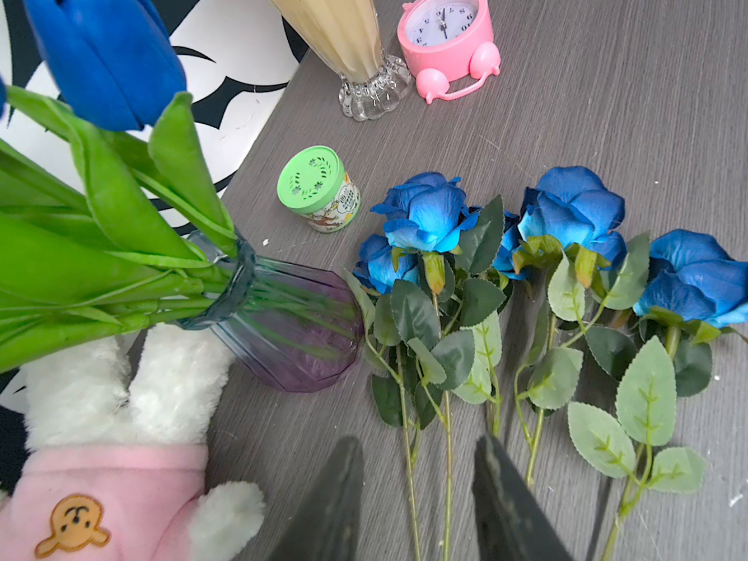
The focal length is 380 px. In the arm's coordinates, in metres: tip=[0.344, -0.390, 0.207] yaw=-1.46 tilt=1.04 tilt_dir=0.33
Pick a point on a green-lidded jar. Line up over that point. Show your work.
Green-lidded jar: at (317, 190)
Where the gripper would land: (508, 473)
Error right in the picture ~ -0.141 m
Error up in the picture ~ 0.217 m
Picture right, in the arm's axes = (cos(yaw), sin(yaw)) = (cos(-1.46), sin(-1.46)) = (0.111, -0.994)
Picture up, in the arm's axes = (-sin(yaw), cos(yaw)) = (0.994, 0.111)
Move = error right * picture right + error up * picture up = -0.141 * (0.111, -0.994) + 0.217 * (0.994, 0.111) = (0.200, 0.164) m
New position = tip + move = (0.344, -0.390) + (0.200, 0.164) = (0.544, -0.226) m
Distance to move = sqrt(0.200**2 + 0.164**2) = 0.259 m
Lined up before moving (within 0.02 m)? 0.259 >= 0.02, so no
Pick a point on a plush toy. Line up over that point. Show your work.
Plush toy: at (107, 523)
Where the gripper would land: (508, 473)
Error right in the picture ~ -0.254 m
Error up in the picture ~ -0.027 m
Picture right, in the arm's axes = (cos(yaw), sin(yaw)) = (cos(-1.46), sin(-1.46)) = (0.111, -0.994)
Picture up, in the arm's axes = (-sin(yaw), cos(yaw)) = (0.994, 0.111)
Move = error right * picture right + error up * picture up = -0.254 * (0.111, -0.994) + (-0.027) * (0.994, 0.111) = (-0.055, 0.249) m
New position = tip + move = (0.344, -0.390) + (-0.055, 0.249) = (0.289, -0.141) m
Distance to move = sqrt((-0.055)**2 + 0.249**2) = 0.255 m
Lined up before moving (within 0.02 m)? 0.255 >= 0.02, so no
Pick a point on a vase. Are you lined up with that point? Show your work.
Vase: at (283, 316)
Where the gripper would land: (508, 473)
Error right in the picture ~ -0.119 m
Error up in the picture ~ 0.082 m
Picture right, in the arm's axes = (cos(yaw), sin(yaw)) = (cos(-1.46), sin(-1.46)) = (0.111, -0.994)
Picture up, in the arm's axes = (-sin(yaw), cos(yaw)) = (0.994, 0.111)
Move = error right * picture right + error up * picture up = -0.119 * (0.111, -0.994) + 0.082 * (0.994, 0.111) = (0.068, 0.127) m
New position = tip + move = (0.344, -0.390) + (0.068, 0.127) = (0.412, -0.263) m
Distance to move = sqrt(0.068**2 + 0.127**2) = 0.144 m
Lined up (within 0.02 m)? 0.144 >= 0.02, so no
